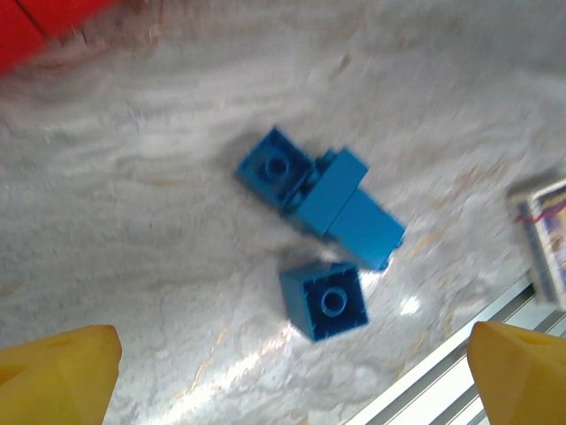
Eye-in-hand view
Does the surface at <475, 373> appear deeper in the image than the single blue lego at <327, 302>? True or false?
False

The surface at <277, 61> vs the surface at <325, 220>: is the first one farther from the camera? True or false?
True

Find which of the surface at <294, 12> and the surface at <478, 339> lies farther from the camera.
The surface at <294, 12>

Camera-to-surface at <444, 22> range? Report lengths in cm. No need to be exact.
26 centimeters

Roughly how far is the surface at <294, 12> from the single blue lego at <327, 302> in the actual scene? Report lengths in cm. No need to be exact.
18 centimeters

